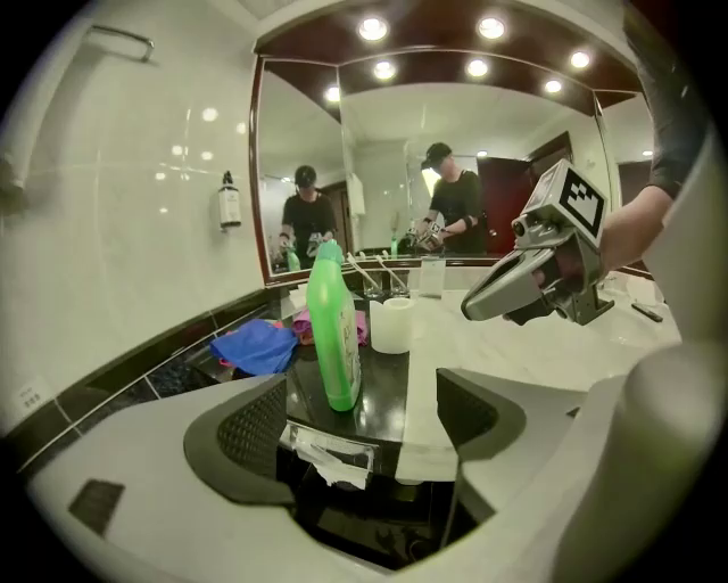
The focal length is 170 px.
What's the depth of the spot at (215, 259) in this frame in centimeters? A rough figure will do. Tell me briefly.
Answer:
Depth: 42 centimeters.
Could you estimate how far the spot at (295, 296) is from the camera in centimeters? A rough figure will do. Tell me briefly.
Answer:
Close to 60 centimeters.
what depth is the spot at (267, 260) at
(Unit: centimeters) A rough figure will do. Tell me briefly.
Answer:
Looks like 60 centimeters.
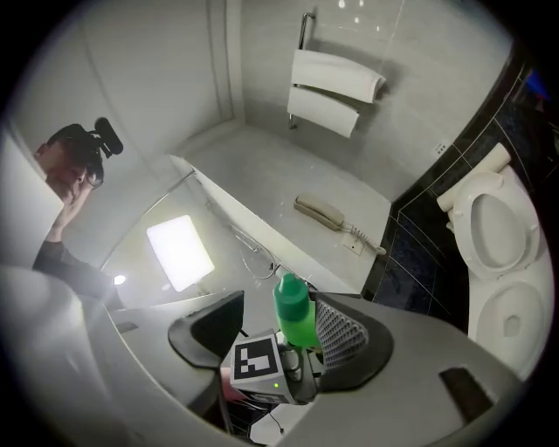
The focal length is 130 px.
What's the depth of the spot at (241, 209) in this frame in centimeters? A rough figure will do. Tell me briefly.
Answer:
Depth: 62 centimeters.
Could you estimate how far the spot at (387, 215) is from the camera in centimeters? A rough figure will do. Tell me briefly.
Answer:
Close to 61 centimeters.
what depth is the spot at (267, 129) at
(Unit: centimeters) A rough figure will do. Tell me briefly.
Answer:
Looks like 86 centimeters.
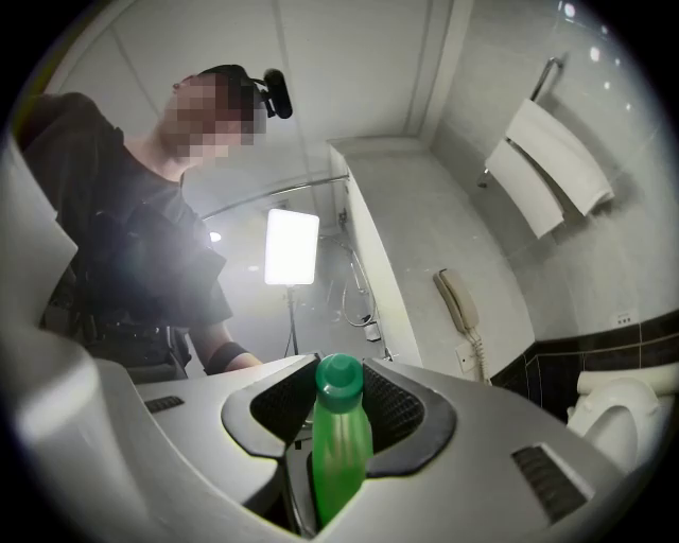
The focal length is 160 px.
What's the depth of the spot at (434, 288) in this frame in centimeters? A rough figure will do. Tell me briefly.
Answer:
Depth: 51 centimeters.
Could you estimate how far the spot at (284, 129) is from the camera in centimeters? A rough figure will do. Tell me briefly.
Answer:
Close to 63 centimeters.
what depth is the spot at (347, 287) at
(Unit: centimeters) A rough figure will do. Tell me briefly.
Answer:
Looks like 109 centimeters.
